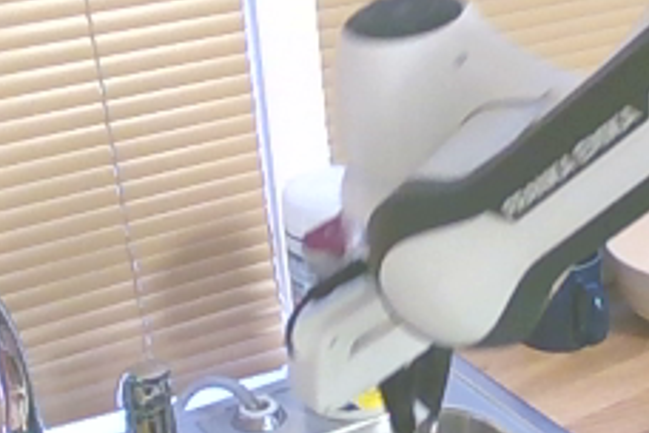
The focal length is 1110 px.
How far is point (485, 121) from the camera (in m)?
0.604
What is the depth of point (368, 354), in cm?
72.8
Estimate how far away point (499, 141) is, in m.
0.580
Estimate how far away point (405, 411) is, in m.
0.810
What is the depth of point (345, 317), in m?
0.694
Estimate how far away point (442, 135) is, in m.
0.631
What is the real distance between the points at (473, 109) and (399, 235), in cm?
10.5
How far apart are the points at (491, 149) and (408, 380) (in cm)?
26.4
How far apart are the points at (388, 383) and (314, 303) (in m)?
0.140
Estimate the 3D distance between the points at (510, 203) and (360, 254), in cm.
20.2
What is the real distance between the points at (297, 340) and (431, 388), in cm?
15.9
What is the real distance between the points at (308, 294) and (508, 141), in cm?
17.5
